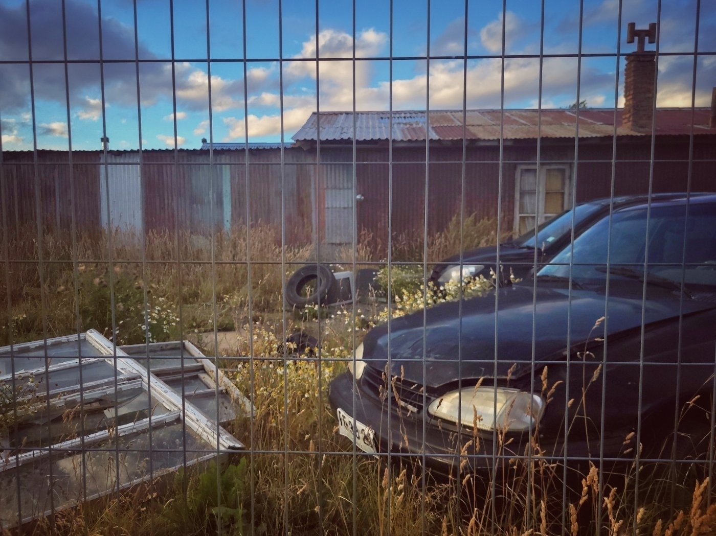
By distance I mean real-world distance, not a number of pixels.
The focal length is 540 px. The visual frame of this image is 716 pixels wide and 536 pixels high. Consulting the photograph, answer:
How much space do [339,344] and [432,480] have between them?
153cm

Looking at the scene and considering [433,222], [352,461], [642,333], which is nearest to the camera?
[642,333]

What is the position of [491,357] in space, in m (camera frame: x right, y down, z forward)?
(0.60, 0.40, 2.41)

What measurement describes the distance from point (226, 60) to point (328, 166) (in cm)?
179

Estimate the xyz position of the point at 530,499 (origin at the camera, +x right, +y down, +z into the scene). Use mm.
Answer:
(741, 994, 2307)

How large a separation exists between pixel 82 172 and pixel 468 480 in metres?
3.45

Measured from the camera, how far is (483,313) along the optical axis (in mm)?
2775

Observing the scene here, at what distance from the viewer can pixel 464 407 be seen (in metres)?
2.35

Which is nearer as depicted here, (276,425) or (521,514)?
(521,514)

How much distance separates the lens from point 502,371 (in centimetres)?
236

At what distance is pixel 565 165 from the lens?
3.67 metres

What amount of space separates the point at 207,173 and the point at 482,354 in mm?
3318

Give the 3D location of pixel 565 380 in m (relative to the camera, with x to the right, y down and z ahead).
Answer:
(0.88, 0.48, 2.28)

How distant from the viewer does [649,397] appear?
7.47 ft

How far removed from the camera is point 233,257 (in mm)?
4727

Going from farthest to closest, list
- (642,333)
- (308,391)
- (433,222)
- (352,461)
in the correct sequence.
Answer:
(433,222) → (308,391) → (352,461) → (642,333)

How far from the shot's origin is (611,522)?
202cm

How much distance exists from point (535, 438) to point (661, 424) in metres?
0.55

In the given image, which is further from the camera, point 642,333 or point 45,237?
point 45,237

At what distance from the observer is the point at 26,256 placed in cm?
371

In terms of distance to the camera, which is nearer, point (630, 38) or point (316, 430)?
point (630, 38)

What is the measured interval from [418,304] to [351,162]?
1986 millimetres

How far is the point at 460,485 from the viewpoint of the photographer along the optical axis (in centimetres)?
219
